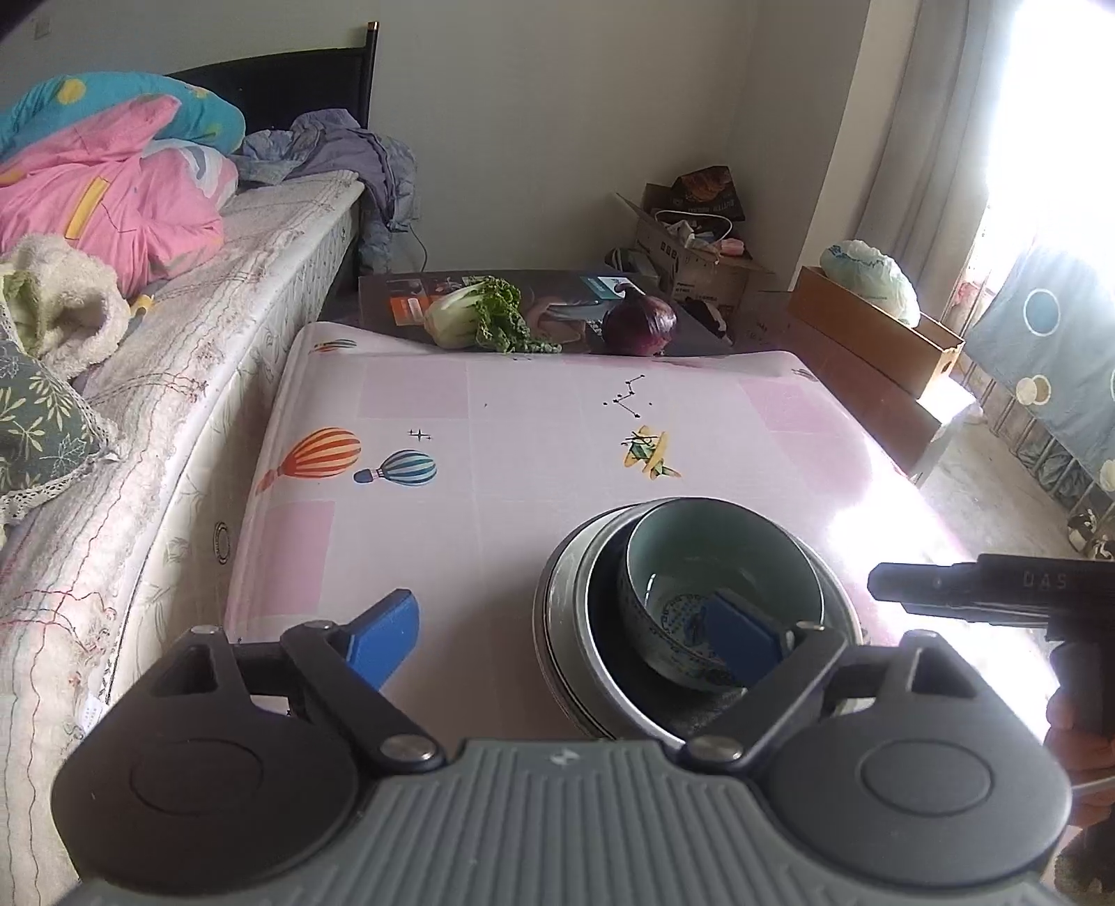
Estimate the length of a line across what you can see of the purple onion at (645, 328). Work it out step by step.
True size ≈ 9.3 cm
Edges: (605, 316), (672, 336)
Size in the image = √((672 − 605)² + (336 − 316)²) = 70 px
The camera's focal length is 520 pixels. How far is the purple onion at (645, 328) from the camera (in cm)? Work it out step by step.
Distance from the camera = focal length × true size / size in the image = 520 × 9.3 / 70 = 69.1 cm
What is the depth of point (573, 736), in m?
0.256
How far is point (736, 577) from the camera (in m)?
0.306
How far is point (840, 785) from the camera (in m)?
0.049
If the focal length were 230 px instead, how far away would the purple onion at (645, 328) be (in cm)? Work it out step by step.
Distance from the camera = focal length × true size / size in the image = 230 × 9.3 / 70 = 30.6 cm
